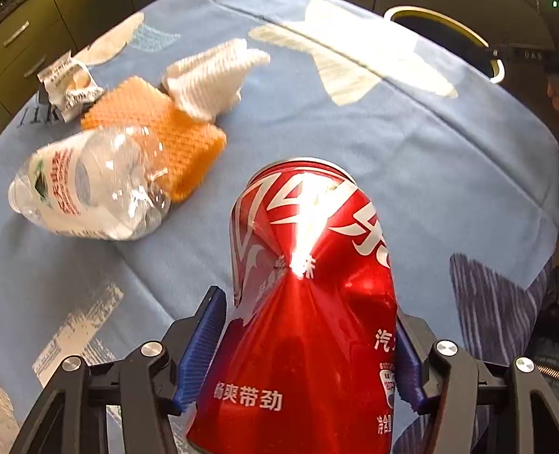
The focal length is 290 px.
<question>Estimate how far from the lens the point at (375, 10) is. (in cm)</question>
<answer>about 67.3 centimetres</answer>
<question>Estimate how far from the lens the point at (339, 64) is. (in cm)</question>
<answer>about 24.5 centimetres</answer>
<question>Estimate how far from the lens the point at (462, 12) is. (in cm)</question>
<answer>about 51.4 centimetres</answer>
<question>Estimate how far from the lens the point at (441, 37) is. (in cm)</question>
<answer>about 42.2 centimetres</answer>
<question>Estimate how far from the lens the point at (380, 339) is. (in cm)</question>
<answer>about 8.0 centimetres</answer>
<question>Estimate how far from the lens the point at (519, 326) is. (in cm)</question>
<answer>about 15.2 centimetres</answer>
